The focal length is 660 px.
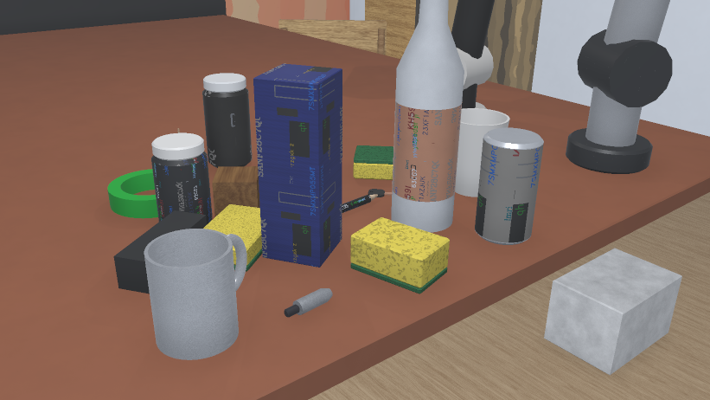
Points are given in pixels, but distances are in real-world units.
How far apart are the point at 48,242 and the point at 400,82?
0.436 m

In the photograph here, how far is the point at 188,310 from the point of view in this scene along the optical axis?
1.757ft

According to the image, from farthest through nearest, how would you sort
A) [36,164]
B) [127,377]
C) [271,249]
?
[36,164] > [271,249] > [127,377]

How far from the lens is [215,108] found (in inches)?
36.22

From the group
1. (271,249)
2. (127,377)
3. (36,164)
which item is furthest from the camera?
(36,164)

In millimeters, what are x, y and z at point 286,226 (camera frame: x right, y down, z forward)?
(-72, 28, 693)

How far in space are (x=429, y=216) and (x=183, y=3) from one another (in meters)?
1.760

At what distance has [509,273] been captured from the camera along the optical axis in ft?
2.280

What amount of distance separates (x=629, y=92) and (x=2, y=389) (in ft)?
2.721

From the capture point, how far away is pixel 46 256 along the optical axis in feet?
2.350

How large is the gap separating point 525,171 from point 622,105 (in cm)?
32.2

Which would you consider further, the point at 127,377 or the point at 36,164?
the point at 36,164

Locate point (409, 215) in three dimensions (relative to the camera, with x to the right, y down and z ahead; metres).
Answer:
(0.064, 0.018, 0.775)

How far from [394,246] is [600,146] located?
46.2 cm

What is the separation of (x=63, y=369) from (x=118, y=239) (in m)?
0.235

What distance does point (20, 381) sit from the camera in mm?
528

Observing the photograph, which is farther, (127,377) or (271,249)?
(271,249)

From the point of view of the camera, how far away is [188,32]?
2.010 m

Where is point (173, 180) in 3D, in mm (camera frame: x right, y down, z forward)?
(-204, -22, 738)

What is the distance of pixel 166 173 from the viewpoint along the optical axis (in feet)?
2.415

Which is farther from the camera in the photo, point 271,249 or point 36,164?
point 36,164

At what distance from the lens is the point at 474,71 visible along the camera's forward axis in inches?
43.07

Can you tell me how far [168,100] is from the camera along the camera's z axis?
130.4cm
